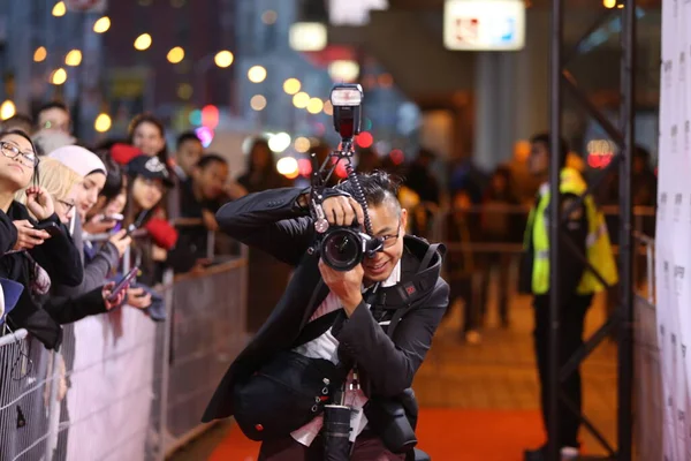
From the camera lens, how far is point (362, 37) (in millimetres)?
28719

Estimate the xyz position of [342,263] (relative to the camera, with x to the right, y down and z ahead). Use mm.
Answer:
(-8, 90, 3352)

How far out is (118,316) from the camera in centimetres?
575

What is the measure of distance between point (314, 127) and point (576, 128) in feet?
87.0

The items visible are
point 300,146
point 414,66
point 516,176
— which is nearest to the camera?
point 516,176

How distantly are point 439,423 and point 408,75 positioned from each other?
2071 cm

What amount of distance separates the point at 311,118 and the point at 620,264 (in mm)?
55884

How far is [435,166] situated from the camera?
110 ft

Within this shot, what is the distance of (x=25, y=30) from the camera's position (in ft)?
67.2

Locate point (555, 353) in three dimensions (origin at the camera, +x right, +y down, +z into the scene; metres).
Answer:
(1.22, 0.71, 7.11)

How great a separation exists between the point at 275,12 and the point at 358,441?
3604cm

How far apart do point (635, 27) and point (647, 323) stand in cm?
163

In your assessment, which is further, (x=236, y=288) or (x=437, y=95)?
(x=437, y=95)

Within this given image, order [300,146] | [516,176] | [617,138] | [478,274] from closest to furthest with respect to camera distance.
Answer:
[617,138], [478,274], [516,176], [300,146]

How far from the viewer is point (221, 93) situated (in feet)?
168

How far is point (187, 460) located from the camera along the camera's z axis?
25.0 feet

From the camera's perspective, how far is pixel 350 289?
3.41 metres

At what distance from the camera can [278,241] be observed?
392 cm

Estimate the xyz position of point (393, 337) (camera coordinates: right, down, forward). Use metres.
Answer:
(0.15, 0.32, 3.73)

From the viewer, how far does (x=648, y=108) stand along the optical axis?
33.5 metres

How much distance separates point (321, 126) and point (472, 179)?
42373 millimetres

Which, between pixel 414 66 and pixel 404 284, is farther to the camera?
pixel 414 66

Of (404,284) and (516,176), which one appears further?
(516,176)
